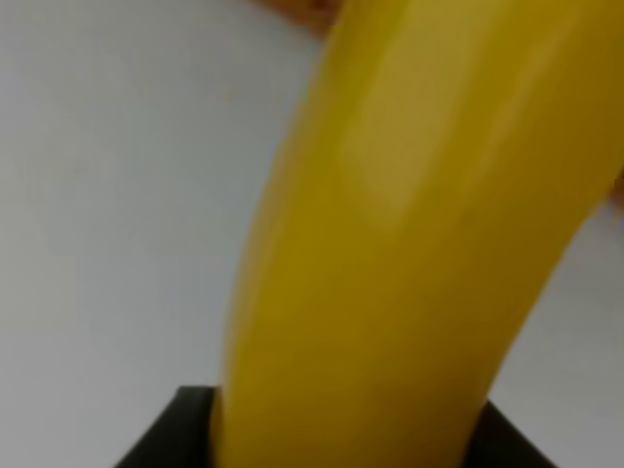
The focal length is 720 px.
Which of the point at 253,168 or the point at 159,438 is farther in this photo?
the point at 253,168

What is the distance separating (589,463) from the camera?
0.286m

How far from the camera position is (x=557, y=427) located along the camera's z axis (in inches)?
11.23

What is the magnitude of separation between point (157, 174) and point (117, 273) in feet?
0.131

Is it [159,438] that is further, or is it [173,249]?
[173,249]

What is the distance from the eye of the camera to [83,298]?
26.7 centimetres

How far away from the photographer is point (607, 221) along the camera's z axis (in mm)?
293

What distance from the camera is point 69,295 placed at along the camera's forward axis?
10.49 inches

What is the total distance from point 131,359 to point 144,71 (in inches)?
4.26

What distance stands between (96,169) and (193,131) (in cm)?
3.9

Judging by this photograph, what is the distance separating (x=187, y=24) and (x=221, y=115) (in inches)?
1.45

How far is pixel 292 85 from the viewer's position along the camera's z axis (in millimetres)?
281

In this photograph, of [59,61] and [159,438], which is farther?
[59,61]

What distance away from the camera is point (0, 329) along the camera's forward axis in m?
0.263

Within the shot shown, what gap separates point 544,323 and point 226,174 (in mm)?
138

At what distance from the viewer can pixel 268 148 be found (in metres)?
0.278

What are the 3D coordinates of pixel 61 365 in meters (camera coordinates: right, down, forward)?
(-0.091, 0.048, 0.265)

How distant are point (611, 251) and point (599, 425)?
69mm

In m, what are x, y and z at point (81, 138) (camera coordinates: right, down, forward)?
(-0.086, -0.036, 0.270)

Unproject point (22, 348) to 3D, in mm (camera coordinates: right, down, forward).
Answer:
(-105, 42, 263)

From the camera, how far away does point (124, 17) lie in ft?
0.902
